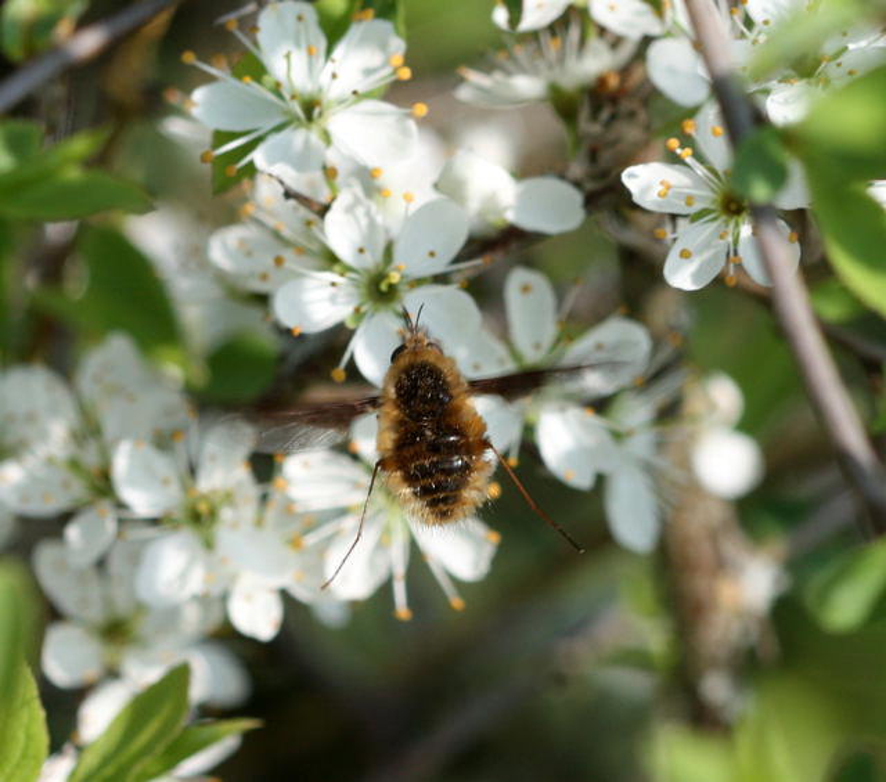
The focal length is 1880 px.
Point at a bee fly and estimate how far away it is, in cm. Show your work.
Position in the image: (422, 433)
Endpoints: (267, 428), (586, 367)
Apparent size = √((586 − 267)² + (428 − 367)²) = 325 px
Physical size ≈ 2.1 cm
Depth = focal length × physical size ÷ apparent size = 1880 × 2.1 ÷ 325 = 12.1 cm
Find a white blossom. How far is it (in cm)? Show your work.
Position in the image: (353, 270)
Endpoints: (212, 240), (472, 301)
Apparent size = √((472 − 212)² + (301 − 240)²) = 267 px
Physical size ≈ 1.8 cm
Depth = focal length × physical size ÷ apparent size = 1880 × 1.8 ÷ 267 = 12.7 cm
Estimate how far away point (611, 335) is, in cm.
13.1
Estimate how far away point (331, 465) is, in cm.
13.1
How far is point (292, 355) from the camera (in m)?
0.136
